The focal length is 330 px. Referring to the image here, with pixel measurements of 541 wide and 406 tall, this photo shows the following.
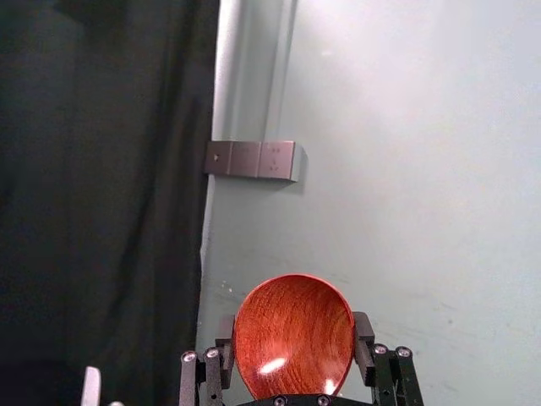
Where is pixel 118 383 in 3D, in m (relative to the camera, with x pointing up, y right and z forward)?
(-0.454, -0.381, 0.832)

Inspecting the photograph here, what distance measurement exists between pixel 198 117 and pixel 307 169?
323mm

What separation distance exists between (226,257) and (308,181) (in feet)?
0.986

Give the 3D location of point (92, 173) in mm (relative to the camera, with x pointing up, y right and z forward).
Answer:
(66, -391, 729)

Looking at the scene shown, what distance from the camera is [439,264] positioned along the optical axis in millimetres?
611

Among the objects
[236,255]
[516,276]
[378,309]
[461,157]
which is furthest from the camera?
[236,255]

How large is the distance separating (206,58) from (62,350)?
0.782 m

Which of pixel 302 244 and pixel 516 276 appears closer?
pixel 516 276

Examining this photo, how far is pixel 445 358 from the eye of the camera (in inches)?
23.44

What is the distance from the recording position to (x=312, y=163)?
75.8 cm

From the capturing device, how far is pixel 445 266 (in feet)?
1.989

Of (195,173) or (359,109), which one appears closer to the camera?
(359,109)

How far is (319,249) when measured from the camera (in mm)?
737

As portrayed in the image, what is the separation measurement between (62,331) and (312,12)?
925mm

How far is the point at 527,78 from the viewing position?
556 millimetres

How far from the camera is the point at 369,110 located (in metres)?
0.694

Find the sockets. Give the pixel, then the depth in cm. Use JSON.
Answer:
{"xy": [253, 161], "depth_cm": 79.3}

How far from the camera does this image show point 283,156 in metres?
0.750
